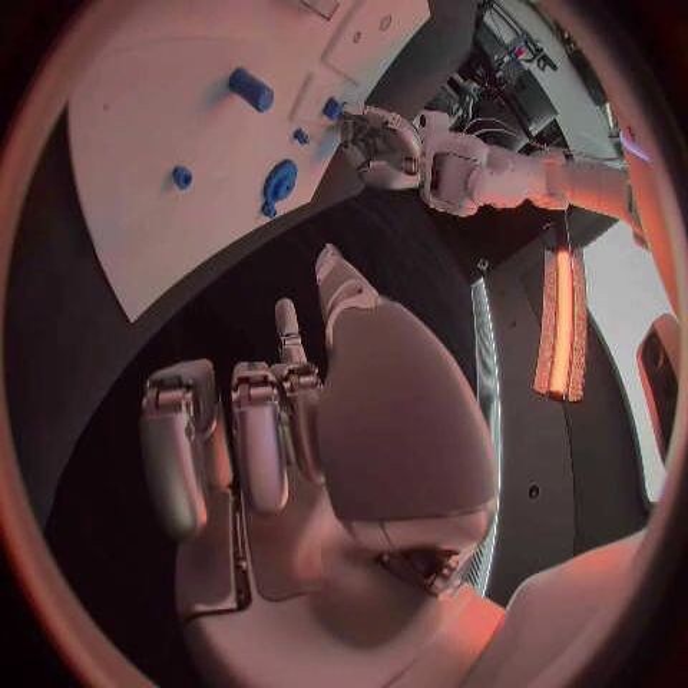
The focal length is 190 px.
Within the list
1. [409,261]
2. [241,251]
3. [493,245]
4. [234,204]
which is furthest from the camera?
[493,245]

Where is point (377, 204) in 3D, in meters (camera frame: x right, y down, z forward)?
(0.345, -0.971, 1.492)

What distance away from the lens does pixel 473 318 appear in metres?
2.054

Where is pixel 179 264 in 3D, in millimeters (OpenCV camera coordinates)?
(-192, -78, 182)

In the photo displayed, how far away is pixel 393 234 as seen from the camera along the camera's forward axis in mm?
1472

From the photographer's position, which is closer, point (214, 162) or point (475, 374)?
point (214, 162)

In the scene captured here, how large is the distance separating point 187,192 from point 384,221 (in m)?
1.599

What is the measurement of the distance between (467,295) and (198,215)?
2.749 m

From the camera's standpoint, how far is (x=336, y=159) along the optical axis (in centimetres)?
34.2

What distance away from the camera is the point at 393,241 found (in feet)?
4.724

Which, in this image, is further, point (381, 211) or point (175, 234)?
point (381, 211)

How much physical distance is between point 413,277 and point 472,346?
3.301ft

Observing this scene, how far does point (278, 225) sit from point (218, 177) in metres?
0.239

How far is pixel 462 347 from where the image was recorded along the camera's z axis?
64.13 inches

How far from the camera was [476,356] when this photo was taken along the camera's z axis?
5.830 feet

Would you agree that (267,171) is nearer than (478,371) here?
Yes

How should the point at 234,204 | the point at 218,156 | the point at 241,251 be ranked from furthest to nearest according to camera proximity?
the point at 241,251 → the point at 234,204 → the point at 218,156

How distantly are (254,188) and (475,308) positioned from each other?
2713mm

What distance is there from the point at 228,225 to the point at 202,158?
11.5 cm

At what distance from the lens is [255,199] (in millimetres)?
234

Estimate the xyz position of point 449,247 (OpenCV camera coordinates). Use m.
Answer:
(1.513, -1.055, 2.250)

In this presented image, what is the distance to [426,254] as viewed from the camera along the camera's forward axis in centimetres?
174.5

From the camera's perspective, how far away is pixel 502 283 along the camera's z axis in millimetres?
1919
